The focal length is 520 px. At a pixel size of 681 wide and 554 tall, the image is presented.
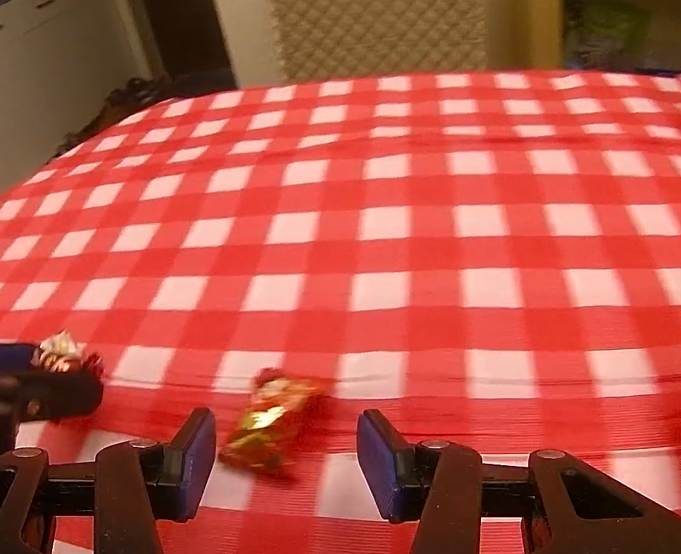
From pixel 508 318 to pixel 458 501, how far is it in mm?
168

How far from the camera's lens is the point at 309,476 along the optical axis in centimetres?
18.7

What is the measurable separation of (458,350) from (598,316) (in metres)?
0.071

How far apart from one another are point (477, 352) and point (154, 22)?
319.2cm

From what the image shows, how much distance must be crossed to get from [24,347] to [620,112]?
0.439m

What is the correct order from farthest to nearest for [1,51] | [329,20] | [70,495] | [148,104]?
[148,104] → [1,51] → [329,20] → [70,495]

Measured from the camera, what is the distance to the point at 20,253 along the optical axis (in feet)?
1.122

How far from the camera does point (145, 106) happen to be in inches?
102.86

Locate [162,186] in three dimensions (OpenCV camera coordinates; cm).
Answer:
(-13.1, -6.8, 37.1)

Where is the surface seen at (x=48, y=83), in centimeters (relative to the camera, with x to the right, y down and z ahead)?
(-135.8, -93.8, 210.2)

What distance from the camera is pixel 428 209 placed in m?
0.303

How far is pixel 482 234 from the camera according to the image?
280 millimetres

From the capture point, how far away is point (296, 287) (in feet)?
0.881

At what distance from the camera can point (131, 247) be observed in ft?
1.056

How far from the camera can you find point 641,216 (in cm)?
27.4

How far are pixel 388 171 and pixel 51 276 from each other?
234mm

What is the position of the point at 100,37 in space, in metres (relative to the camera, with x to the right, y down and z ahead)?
(-1.267, -1.319, 2.439)

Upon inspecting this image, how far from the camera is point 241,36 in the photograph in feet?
4.031

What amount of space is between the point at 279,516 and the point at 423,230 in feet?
0.568

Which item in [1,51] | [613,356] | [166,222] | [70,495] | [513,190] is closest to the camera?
[70,495]

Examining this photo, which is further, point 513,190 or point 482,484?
point 513,190

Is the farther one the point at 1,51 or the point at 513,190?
the point at 1,51

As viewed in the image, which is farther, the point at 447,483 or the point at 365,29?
the point at 365,29
